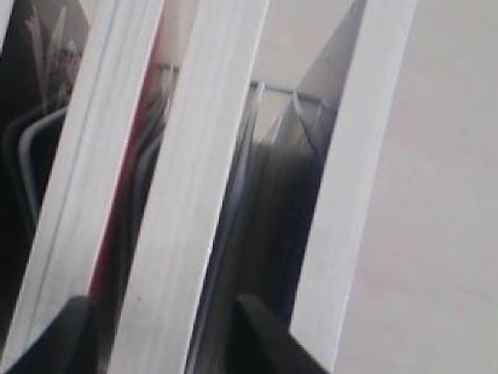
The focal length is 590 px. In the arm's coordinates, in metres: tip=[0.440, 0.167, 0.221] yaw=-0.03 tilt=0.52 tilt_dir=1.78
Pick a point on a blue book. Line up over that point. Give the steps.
Blue book: at (357, 156)
Where the gripper would land: (175, 329)
Error right in the image: about 0.043 m
Error up in the image: about 0.042 m
Image right, in the arm's axes = (cos(yaw), sin(yaw)) = (cos(-0.03), sin(-0.03)) = (1.000, -0.030)
Image up, in the arm's axes = (-sin(yaw), cos(yaw)) = (0.030, 1.000)
Move = error right * image right + error up * image up = 0.043 * (1.000, -0.030) + 0.042 * (0.030, 1.000) = (0.044, 0.041) m
Target = tip + move = (0.440, 0.167) + (0.044, 0.041) = (0.484, 0.208) m
Length of the move = sqrt(0.044^2 + 0.041^2) = 0.060 m
Lined up to begin with (within 0.02 m)? 0.060 >= 0.02, so no
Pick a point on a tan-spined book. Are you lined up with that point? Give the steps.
Tan-spined book: at (189, 219)
Where the gripper would land: (175, 329)
Error right in the image: about 0.003 m
Error up in the image: about 0.026 m
Image right, in the arm's axes = (cos(yaw), sin(yaw)) = (cos(-0.03), sin(-0.03)) = (1.000, -0.030)
Image up, in the arm's axes = (-sin(yaw), cos(yaw)) = (0.030, 1.000)
Move = error right * image right + error up * image up = 0.003 * (1.000, -0.030) + 0.026 * (0.030, 1.000) = (0.004, 0.026) m
Target = tip + move = (0.440, 0.167) + (0.004, 0.026) = (0.444, 0.193) m
Length of the move = sqrt(0.004^2 + 0.026^2) = 0.026 m
Lined up (within 0.02 m)? 0.026 >= 0.02, so no
